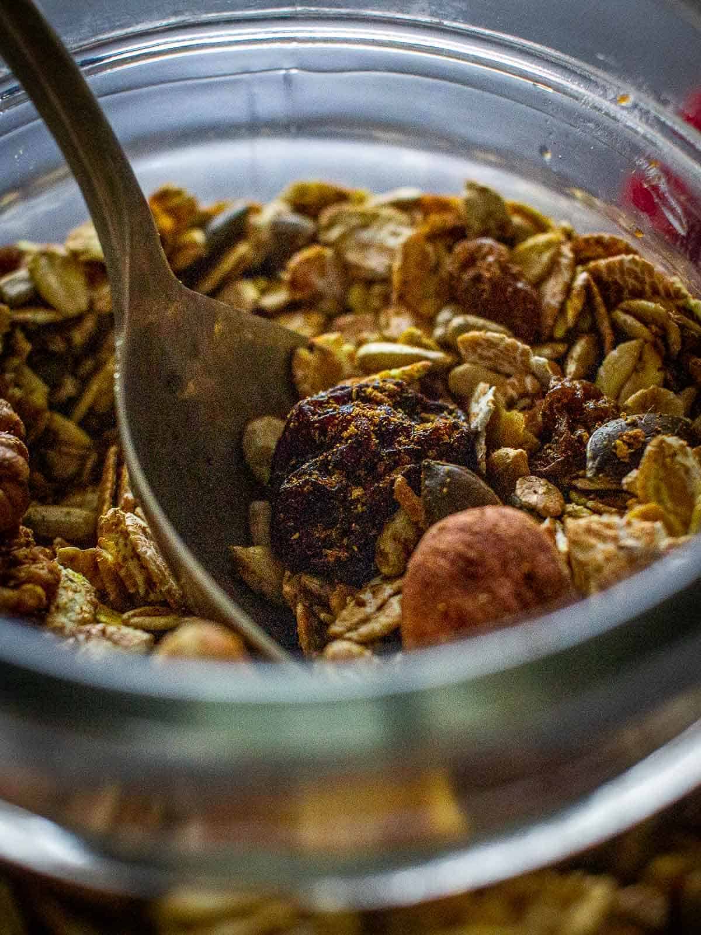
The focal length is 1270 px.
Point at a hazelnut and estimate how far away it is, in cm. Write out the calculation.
Location: (479, 575)
Opposite edges: (402, 610), (551, 541)
Apparent span = sqrt((551 - 402)^2 + (610 - 541)^2) = 164 px
True span ≈ 1.3 cm
Depth = focal length * true span / apparent span = 1270 * 1.3 / 164 = 10.1 cm
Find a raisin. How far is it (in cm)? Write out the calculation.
Location: (354, 471)
Opposite edges: (280, 555), (422, 394)
Apparent span = sqrt((422 - 280)^2 + (555 - 394)^2) = 215 px
True span ≈ 1.9 cm
Depth = focal length * true span / apparent span = 1270 * 1.9 / 215 = 11.2 cm
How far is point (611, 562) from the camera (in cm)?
9.8
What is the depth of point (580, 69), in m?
0.127
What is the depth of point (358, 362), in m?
0.128
